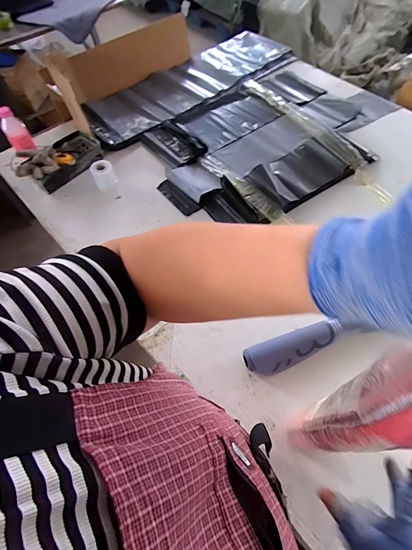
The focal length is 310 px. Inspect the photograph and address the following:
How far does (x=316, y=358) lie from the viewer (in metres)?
0.65

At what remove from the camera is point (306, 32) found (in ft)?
6.74

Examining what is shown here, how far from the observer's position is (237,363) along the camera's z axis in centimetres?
63.9

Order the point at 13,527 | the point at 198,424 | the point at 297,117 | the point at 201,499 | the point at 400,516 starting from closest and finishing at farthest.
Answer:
the point at 13,527
the point at 201,499
the point at 198,424
the point at 400,516
the point at 297,117

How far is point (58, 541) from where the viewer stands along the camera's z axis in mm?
159

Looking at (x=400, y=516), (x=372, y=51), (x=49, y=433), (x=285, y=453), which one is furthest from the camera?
(x=372, y=51)

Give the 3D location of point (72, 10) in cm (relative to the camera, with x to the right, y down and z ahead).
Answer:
(-63.2, -124.9, 144.2)

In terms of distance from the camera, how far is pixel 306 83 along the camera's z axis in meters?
1.12

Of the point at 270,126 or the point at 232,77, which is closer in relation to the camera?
the point at 270,126

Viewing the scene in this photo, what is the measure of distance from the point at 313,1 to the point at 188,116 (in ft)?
5.54

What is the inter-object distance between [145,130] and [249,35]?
667 mm

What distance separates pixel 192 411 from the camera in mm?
288

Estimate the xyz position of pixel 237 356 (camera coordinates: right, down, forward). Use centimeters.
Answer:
(6.7, 17.1, 64.5)

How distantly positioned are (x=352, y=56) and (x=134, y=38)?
184.9 cm

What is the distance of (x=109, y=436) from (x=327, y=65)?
8.688 ft

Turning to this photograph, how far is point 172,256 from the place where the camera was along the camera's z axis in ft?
0.82

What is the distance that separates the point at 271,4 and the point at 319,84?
133.2 centimetres

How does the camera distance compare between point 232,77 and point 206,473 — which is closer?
point 206,473

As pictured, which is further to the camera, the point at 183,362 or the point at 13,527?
the point at 183,362

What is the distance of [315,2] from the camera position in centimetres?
195.3

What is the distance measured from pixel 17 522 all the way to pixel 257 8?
9.048ft

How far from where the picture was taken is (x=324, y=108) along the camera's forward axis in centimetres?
101.0

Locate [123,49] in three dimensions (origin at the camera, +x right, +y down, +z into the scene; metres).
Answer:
(-0.283, -0.770, 1.043)
